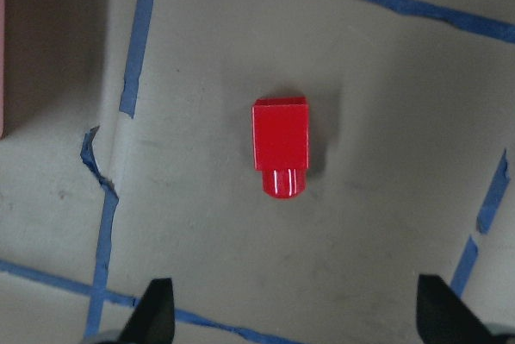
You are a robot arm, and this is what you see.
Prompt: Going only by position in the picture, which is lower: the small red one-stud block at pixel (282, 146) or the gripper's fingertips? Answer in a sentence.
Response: In the picture, the gripper's fingertips appear lower than the small red one-stud block at pixel (282, 146).

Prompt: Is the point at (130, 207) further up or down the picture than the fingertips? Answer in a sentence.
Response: The point at (130, 207) is further up in the picture.

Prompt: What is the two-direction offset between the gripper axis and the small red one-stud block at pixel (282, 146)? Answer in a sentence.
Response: The alignment correction needed for the small red one-stud block at pixel (282, 146) in gripper coordinates is 0.1 in left and 2.0 in up.

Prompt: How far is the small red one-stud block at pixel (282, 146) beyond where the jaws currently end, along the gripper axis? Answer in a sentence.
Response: Only counting the approach direction, the small red one-stud block at pixel (282, 146) is forward of the fingertip plane by 2.5 in.

